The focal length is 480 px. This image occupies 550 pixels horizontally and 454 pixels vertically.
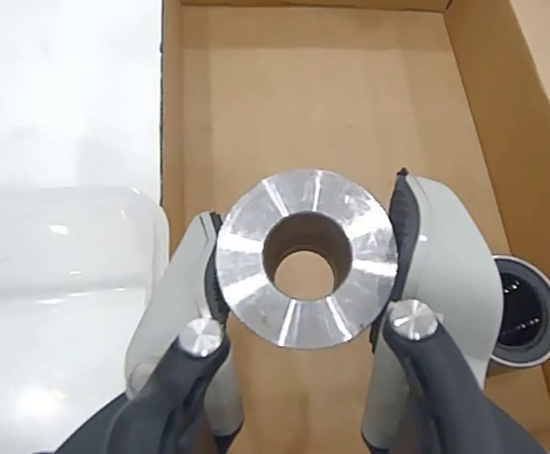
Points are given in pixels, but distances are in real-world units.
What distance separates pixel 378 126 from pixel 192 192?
131 millimetres

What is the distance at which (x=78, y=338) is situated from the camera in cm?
25.9

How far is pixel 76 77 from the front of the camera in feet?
1.06

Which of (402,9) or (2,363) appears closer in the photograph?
(2,363)

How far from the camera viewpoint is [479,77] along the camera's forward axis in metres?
0.32

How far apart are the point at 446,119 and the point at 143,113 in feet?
0.67

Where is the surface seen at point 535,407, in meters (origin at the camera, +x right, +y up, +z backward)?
(0.146, -0.103, -0.254)

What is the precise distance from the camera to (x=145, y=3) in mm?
349

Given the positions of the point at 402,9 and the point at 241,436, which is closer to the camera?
the point at 241,436

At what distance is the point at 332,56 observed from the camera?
337 mm

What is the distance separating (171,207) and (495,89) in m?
0.22

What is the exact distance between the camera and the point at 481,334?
3.67 inches

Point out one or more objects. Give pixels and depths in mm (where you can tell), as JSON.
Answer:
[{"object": "black-rimmed cylinder", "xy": [525, 310], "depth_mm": 215}, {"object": "silver metal ring", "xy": [305, 269]}]

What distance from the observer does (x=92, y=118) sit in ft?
1.02

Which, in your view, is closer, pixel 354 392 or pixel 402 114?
pixel 354 392

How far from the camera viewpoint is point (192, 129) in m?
0.31

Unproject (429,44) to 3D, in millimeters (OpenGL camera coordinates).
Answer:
(115, 140, -348)

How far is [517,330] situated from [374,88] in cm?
19.1
